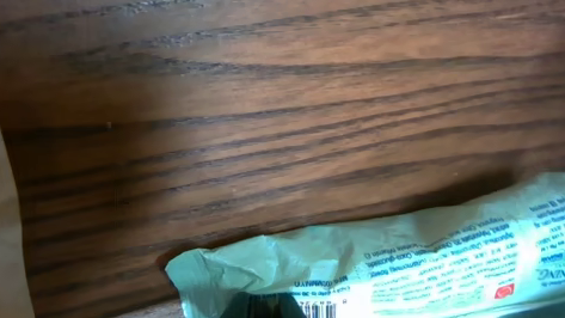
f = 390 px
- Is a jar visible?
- No
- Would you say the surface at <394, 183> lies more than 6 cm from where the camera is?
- Yes
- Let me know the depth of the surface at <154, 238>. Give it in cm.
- 9.0 cm
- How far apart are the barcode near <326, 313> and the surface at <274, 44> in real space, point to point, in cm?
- 6.6 cm
